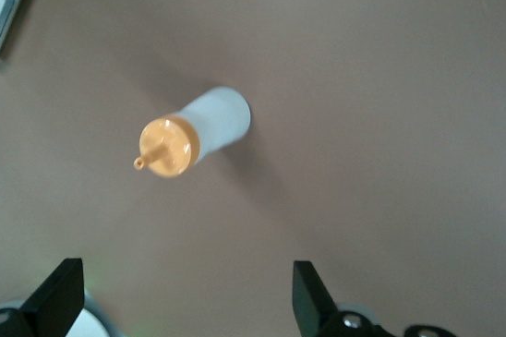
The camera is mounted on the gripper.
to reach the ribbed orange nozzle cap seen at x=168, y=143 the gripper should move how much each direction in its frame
2.9 centimeters left, 3.6 centimeters up, 16.5 centimeters forward
